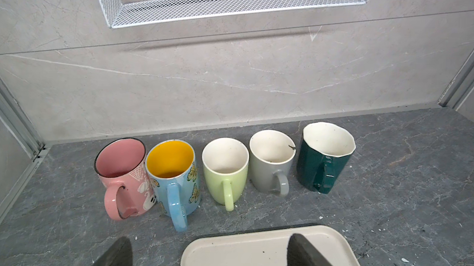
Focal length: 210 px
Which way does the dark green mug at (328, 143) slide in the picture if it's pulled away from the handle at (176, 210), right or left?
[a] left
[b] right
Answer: [b]
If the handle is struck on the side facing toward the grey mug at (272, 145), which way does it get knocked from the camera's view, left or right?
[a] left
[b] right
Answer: [a]
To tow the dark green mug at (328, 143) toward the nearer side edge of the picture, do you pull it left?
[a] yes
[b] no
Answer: [b]
